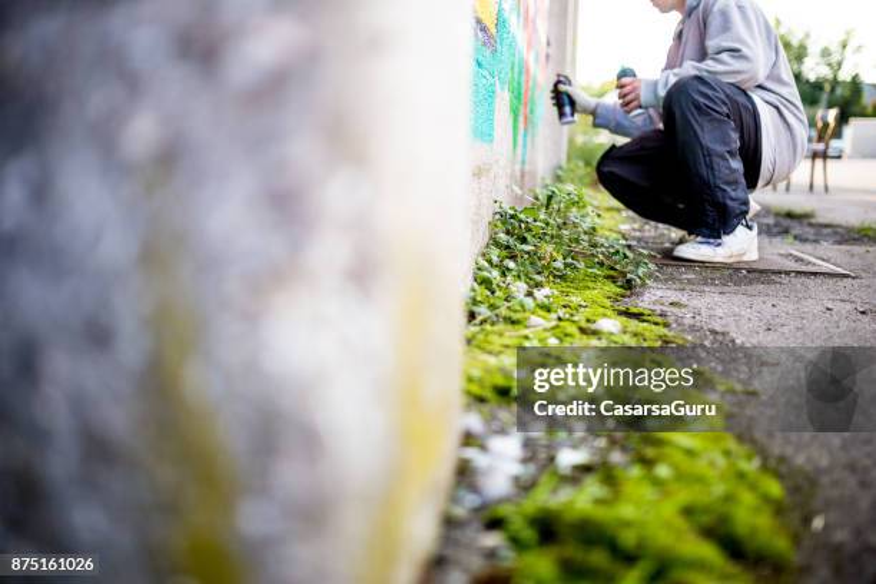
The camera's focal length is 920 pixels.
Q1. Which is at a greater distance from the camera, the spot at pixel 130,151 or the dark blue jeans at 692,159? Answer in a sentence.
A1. Between the dark blue jeans at 692,159 and the spot at pixel 130,151, the one that lies farther from the camera is the dark blue jeans at 692,159.

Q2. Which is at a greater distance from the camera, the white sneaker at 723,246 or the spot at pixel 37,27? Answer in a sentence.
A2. Between the spot at pixel 37,27 and the white sneaker at 723,246, the one that lies farther from the camera is the white sneaker at 723,246.

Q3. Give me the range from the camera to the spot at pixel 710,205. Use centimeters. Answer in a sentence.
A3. The z-distance from the camera to the spot at pixel 710,205 is 279.3 centimeters.

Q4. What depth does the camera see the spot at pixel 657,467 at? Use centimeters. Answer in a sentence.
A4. The spot at pixel 657,467 is at a depth of 162.3 centimeters.

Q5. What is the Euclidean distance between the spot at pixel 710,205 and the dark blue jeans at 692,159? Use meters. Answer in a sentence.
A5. As the crow flies, the spot at pixel 710,205 to the dark blue jeans at 692,159 is 0.154 meters.

